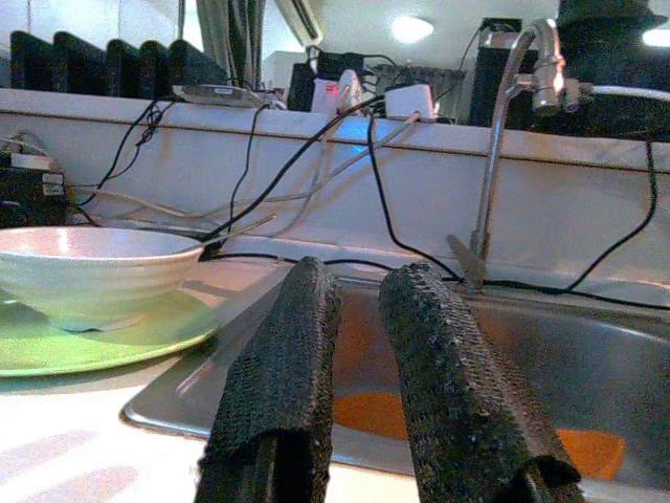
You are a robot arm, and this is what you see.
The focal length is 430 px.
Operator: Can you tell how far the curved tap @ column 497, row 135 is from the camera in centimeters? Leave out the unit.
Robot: 56.8
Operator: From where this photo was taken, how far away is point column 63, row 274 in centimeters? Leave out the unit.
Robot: 27.5
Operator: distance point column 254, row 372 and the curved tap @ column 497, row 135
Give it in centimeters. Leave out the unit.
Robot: 57.7
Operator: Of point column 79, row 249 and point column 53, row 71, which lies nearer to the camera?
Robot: point column 79, row 249
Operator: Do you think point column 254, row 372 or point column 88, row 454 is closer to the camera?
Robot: point column 254, row 372
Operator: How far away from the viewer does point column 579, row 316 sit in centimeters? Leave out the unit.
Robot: 55.6
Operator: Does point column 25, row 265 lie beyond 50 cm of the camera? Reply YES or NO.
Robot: NO
